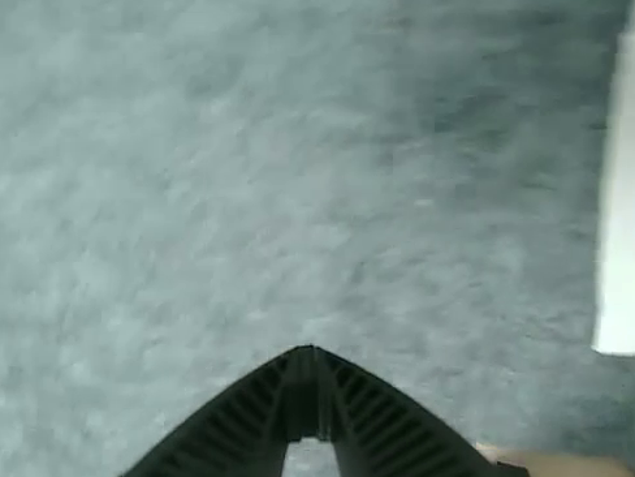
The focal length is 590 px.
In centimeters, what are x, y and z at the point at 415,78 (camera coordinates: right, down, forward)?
(3.2, -5.1, 18.9)

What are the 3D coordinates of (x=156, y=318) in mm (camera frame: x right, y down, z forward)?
(-60, 30, 222)

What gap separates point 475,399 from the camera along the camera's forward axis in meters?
0.215

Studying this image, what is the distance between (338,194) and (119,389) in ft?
0.380

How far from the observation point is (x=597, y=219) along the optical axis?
0.195 metres

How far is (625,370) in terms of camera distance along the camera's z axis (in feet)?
0.683

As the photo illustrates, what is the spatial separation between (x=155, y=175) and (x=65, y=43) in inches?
1.93

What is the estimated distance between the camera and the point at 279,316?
0.710 feet

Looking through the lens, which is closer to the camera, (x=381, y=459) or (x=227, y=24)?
(x=381, y=459)

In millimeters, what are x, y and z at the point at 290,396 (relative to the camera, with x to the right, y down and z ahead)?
(-5, 31, 114)

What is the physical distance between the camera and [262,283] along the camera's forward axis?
0.214 meters

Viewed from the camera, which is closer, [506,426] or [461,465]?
[461,465]

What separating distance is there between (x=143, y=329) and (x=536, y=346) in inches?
5.73

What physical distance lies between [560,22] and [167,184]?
0.452 feet

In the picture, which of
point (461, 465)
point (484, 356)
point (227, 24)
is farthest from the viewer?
point (484, 356)

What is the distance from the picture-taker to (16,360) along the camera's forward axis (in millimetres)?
232

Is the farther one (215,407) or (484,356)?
(484,356)

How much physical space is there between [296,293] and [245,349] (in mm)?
30

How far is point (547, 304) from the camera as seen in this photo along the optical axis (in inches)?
8.04

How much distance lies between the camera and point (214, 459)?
0.311 feet

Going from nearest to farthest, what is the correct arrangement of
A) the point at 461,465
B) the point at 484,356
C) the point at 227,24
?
the point at 461,465
the point at 227,24
the point at 484,356

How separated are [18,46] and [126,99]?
1.48 inches

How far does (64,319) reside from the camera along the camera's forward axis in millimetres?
226
